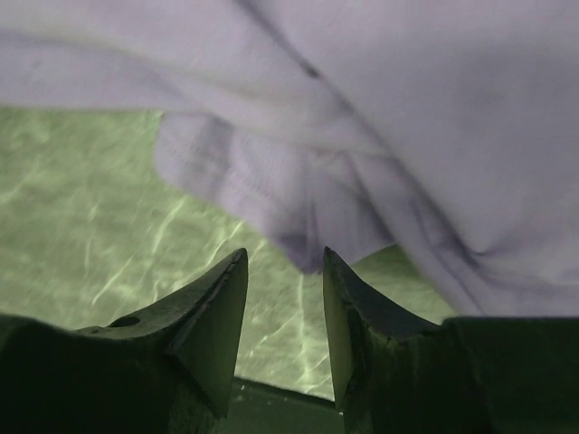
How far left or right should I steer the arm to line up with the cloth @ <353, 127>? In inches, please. right: 1 in
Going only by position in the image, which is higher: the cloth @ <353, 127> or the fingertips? the cloth @ <353, 127>
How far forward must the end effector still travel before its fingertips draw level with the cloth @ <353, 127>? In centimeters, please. roughly 3 cm
